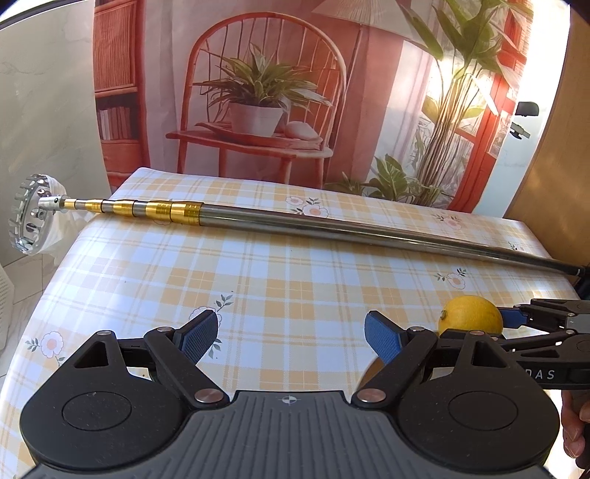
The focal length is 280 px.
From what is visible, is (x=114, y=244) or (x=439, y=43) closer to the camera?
(x=114, y=244)

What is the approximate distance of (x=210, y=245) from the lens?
1.052 feet

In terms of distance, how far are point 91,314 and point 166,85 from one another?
24.96 inches

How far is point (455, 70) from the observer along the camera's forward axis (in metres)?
0.495

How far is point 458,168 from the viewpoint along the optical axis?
0.668m

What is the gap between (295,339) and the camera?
0.801ft

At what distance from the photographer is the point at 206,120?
0.662m

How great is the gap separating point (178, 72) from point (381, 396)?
0.772 m

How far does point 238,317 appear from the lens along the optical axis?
0.253 meters

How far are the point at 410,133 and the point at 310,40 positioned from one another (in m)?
0.354

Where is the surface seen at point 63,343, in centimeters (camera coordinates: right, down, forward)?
(-22.0, 9.2, 18.8)

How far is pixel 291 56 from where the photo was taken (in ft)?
1.764

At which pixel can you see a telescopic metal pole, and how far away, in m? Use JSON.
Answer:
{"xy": [331, 230], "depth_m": 0.342}

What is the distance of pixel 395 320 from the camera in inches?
10.79

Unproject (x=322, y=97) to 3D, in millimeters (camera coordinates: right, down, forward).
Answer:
(81, -375, 608)

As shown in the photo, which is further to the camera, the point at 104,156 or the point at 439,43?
the point at 104,156

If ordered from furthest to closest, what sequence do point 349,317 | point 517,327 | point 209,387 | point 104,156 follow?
point 104,156 > point 349,317 > point 517,327 > point 209,387

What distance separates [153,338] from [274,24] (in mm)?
681
